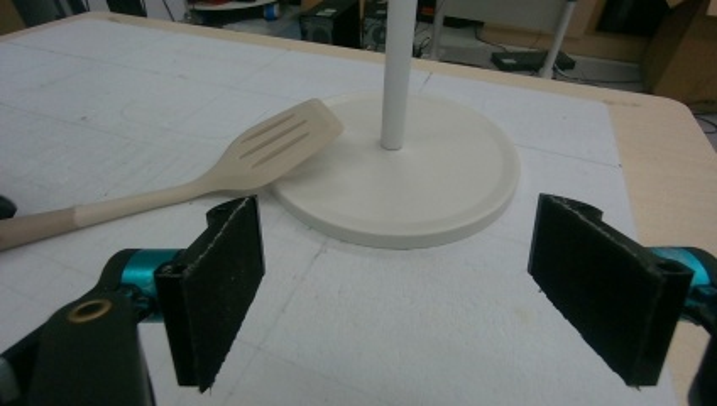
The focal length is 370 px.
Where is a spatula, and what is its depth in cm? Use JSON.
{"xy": [274, 146], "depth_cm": 27.1}
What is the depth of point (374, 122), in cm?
33.7
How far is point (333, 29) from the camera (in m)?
1.69
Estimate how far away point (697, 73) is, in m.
1.67
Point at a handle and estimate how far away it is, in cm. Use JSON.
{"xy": [27, 229], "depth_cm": 23.3}
